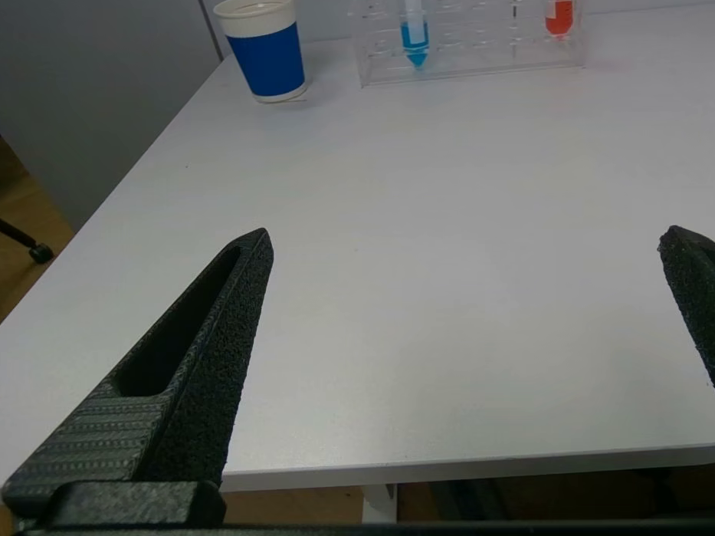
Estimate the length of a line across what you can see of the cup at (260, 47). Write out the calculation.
Actual span: about 6.5 cm
Edge pixels: (233, 52), (299, 42)
Apparent span = sqrt((299 - 233)^2 + (52 - 42)^2) = 67 px
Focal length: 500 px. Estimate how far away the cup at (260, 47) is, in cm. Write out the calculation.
Distance from the camera = focal length * actual span / apparent span = 500 * 6.5 / 67 = 48.5 cm
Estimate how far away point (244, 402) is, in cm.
24.9
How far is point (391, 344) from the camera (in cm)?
26.8
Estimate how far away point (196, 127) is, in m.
0.51
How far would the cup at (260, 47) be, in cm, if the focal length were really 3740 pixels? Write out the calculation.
Distance from the camera = focal length * actual span / apparent span = 3740 * 6.5 / 67 = 362.8 cm
